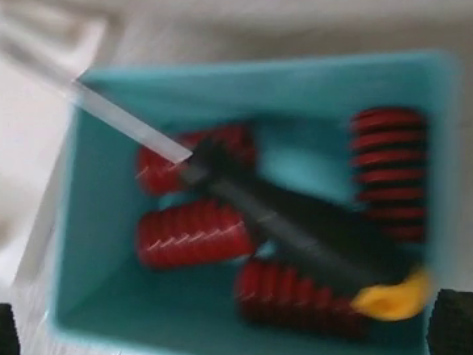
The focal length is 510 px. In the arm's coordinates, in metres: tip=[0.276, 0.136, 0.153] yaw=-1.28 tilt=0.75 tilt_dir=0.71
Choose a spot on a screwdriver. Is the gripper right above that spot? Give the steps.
Screwdriver: at (322, 237)
Going straight down, the gripper lands at: (321, 285)
Gap right in the picture ≈ 0.006 m
Gap up in the picture ≈ 0.018 m
Picture right, in the arm's axes = (cos(yaw), sin(yaw)) = (cos(-1.28), sin(-1.28)) = (0.287, -0.958)
Picture up, in the arm's axes = (-sin(yaw), cos(yaw)) = (0.958, 0.287)
Move = gap right × picture right + gap up × picture up = 0.006 × (0.287, -0.958) + 0.018 × (0.958, 0.287) = (0.019, -0.001) m
Goal = tip + move = (0.276, 0.136) + (0.019, -0.001) = (0.295, 0.135) m
Length of the move = √(0.019² + (-0.001)²) = 0.019 m
Lined up (within 0.02 m)? 0.019 < 0.02, so yes
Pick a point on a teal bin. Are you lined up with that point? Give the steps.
Teal bin: at (112, 303)
Going straight down, the gripper lands at: (321, 285)
Gap right in the picture ≈ -0.092 m
Gap up in the picture ≈ -0.009 m
Picture right, in the arm's axes = (cos(yaw), sin(yaw)) = (cos(-1.28), sin(-1.28)) = (0.287, -0.958)
Picture up, in the arm's axes = (-sin(yaw), cos(yaw)) = (0.958, 0.287)
Move = gap right × picture right + gap up × picture up = -0.092 × (0.287, -0.958) + (-0.009) × (0.958, 0.287) = (-0.035, 0.086) m
Goal = tip + move = (0.276, 0.136) + (-0.035, 0.086) = (0.241, 0.222) m
Length of the move = √((-0.035)² + 0.086²) = 0.093 m
Lined up (within 0.02 m)? 0.093 ≥ 0.02, so no
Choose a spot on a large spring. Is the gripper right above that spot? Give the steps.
Large spring: at (275, 296)
Going straight down, the gripper lands at: (321, 285)
Gap right in the picture ≈ -0.018 m
Gap up in the picture ≈ -0.004 m
Picture right, in the arm's axes = (cos(yaw), sin(yaw)) = (cos(-1.28), sin(-1.28)) = (0.287, -0.958)
Picture up, in the arm's axes = (-sin(yaw), cos(yaw)) = (0.958, 0.287)
Move = gap right × picture right + gap up × picture up = -0.018 × (0.287, -0.958) + (-0.004) × (0.958, 0.287) = (-0.009, 0.016) m
Goal = tip + move = (0.276, 0.136) + (-0.009, 0.016) = (0.267, 0.152) m
Length of the move = √((-0.009)² + 0.016²) = 0.018 m
Lined up (within 0.02 m)? 0.018 < 0.02, so yes
